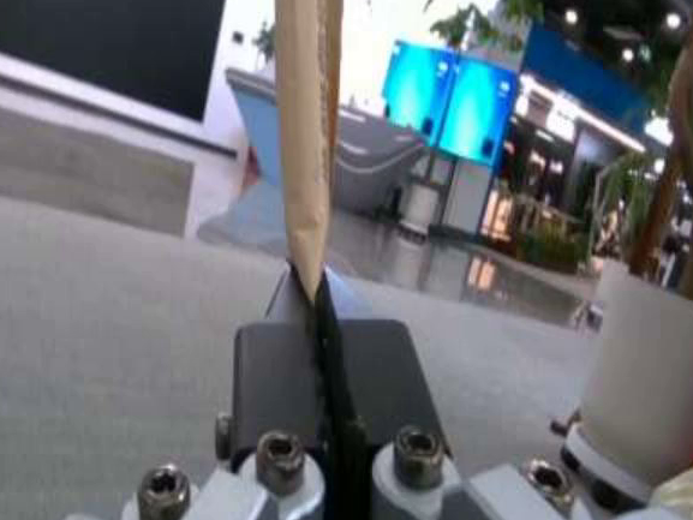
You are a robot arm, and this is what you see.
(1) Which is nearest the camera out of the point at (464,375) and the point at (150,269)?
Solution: point at (150,269)
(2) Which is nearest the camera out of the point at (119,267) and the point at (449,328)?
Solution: point at (119,267)
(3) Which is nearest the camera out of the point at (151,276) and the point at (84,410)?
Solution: point at (84,410)
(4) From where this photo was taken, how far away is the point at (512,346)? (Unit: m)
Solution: 3.35
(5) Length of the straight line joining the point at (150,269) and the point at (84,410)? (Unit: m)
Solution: 0.99
